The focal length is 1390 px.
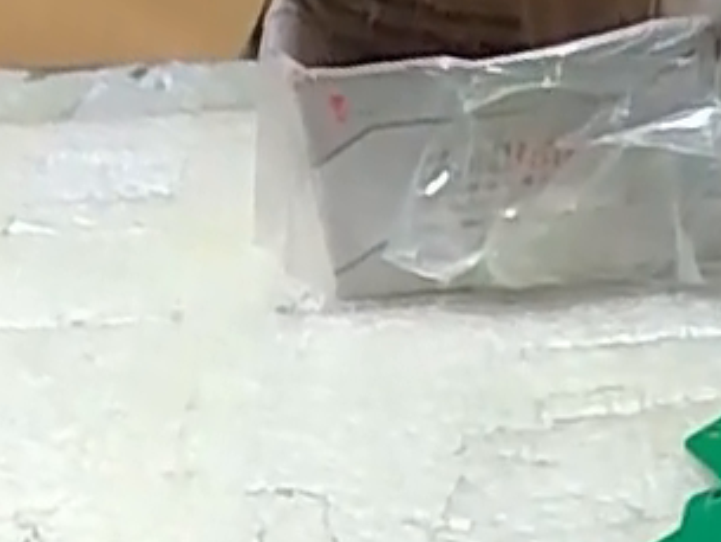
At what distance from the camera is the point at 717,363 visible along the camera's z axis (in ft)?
1.242

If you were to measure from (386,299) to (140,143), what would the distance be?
131mm

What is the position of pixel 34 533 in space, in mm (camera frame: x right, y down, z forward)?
(-82, 66, 358)

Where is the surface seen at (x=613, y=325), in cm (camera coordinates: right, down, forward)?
(7.2, 1.5, 39.2)

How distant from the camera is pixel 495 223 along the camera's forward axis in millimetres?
394

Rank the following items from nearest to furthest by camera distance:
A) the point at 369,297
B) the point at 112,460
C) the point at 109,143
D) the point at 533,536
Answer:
the point at 533,536
the point at 112,460
the point at 369,297
the point at 109,143

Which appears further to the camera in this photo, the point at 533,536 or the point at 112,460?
the point at 112,460

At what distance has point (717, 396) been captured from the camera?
36.5 centimetres

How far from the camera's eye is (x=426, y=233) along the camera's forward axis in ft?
1.299

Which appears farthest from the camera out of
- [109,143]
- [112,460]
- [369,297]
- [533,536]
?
[109,143]

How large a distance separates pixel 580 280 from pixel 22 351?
164 mm

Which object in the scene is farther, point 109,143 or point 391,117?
point 109,143

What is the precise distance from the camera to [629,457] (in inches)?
13.76

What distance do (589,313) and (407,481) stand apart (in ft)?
0.264

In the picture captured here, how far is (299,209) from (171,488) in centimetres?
9.0

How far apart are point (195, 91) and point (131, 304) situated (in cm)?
12.5

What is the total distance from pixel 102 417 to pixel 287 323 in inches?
2.40

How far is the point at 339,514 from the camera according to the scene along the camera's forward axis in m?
0.348

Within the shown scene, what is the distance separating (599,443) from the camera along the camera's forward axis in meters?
0.356

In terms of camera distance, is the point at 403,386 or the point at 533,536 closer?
the point at 533,536

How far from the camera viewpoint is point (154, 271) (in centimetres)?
43.2

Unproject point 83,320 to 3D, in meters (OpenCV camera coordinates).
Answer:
(-0.082, 0.015, 0.425)

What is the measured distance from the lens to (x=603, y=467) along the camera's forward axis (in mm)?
349
